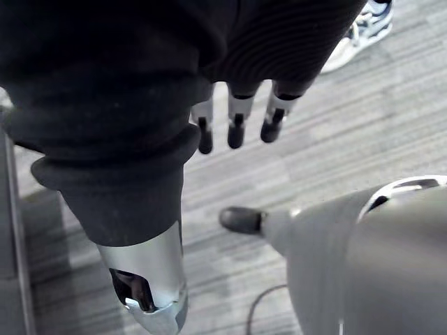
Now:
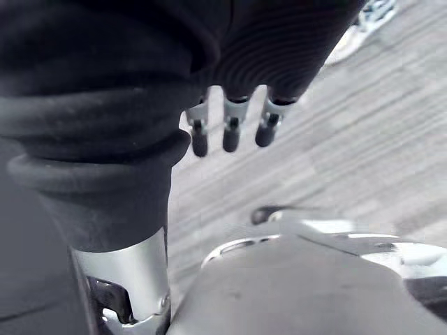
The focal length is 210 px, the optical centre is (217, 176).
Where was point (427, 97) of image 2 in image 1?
[404, 123]
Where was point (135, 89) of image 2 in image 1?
on the gripper
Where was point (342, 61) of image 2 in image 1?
[331, 72]
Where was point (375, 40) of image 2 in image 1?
[365, 57]
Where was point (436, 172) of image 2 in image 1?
hidden
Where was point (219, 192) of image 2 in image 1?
[189, 187]
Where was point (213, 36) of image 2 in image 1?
on the gripper
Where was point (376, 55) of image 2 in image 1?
[363, 73]
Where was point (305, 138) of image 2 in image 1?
[283, 144]
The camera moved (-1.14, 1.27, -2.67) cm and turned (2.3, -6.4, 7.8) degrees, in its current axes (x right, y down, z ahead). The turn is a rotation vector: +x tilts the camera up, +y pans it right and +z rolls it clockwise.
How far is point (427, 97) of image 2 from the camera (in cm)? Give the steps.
In image 1: (404, 123)
Lens distortion: too large to triangulate
Depth ≈ 45.9 cm
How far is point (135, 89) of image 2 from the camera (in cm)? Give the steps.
In image 1: it moves with the camera, so can't triangulate
Depth ≈ 4.0 cm
